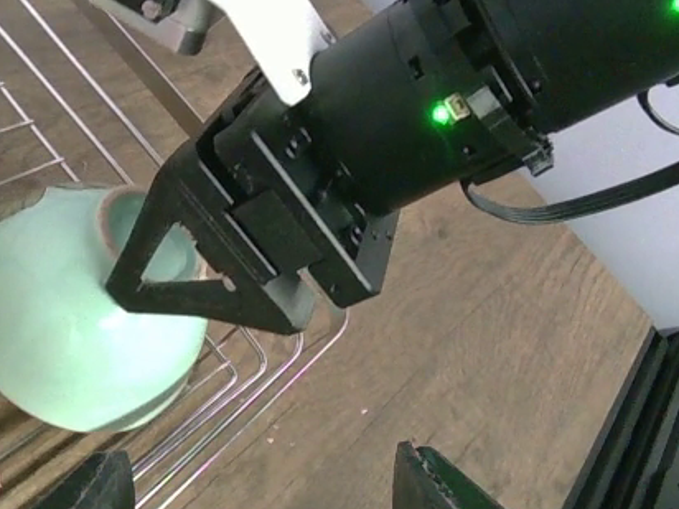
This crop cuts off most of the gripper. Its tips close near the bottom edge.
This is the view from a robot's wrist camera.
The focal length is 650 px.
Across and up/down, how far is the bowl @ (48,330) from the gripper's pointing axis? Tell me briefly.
Go 8.1 cm to the left and 5.9 cm down.

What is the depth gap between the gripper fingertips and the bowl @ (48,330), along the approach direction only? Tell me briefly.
Something like 13.9 cm.

